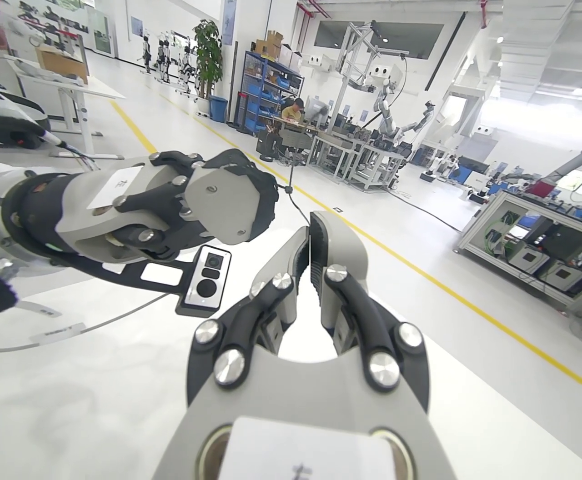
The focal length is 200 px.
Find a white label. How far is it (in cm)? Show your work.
Location: (263, 449)
Opposite edges: (227, 448), (390, 448)
Span in pixels = 390 - 227 = 163 px
True span ~ 3.5 cm
Depth = focal length * true span / span in pixels = 200 * 3.5 / 163 = 4.3 cm
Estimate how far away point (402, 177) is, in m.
5.67
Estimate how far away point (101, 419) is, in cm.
22.3
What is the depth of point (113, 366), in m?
0.27
